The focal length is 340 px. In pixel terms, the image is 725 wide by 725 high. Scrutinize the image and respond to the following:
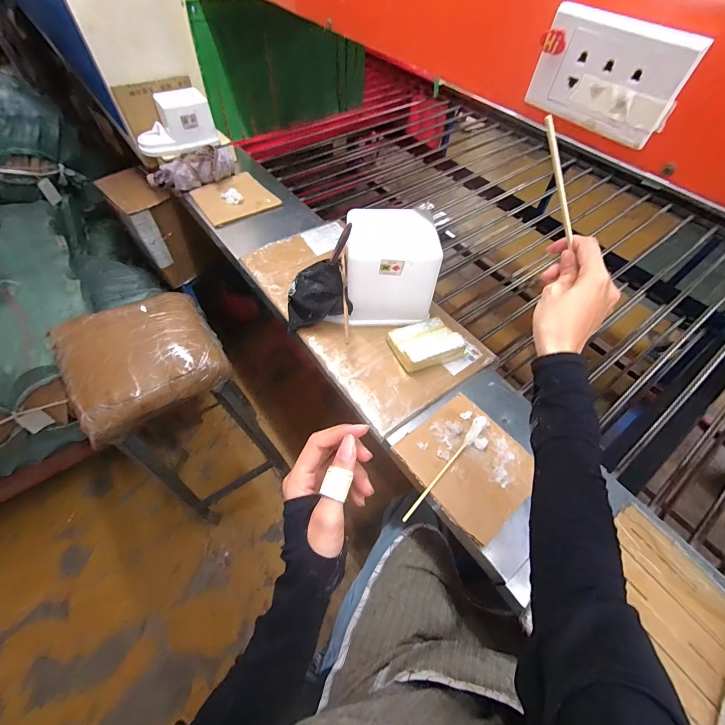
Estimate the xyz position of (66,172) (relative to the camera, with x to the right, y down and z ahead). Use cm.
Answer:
(-95.6, -61.4, 111.2)

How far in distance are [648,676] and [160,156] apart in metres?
1.225

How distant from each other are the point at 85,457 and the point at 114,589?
1.398 feet

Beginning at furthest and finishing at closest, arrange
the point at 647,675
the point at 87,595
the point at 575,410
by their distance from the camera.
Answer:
the point at 87,595 > the point at 575,410 > the point at 647,675

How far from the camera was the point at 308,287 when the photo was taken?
62.1 cm

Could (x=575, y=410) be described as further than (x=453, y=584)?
No

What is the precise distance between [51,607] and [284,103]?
1.688 meters

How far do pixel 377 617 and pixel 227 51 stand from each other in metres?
1.321

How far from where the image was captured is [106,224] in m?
1.399

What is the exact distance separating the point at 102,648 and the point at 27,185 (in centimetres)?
142.1

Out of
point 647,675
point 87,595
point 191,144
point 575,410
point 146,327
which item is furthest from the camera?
point 87,595

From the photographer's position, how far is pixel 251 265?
744mm

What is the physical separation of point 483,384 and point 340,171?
92.1 centimetres

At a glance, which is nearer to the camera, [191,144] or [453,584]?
[453,584]

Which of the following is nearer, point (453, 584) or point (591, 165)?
point (453, 584)

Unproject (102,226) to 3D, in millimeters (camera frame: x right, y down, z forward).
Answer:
(-1062, -555, 1407)

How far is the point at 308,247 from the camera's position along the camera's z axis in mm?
774

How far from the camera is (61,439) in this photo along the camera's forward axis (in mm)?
1015

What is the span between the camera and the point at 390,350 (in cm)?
62.3

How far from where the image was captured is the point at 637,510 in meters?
0.493

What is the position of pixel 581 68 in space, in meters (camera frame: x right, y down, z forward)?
(0.189, -0.253, 0.297)

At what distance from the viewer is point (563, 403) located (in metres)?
0.317

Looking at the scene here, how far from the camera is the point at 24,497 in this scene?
1.099 meters
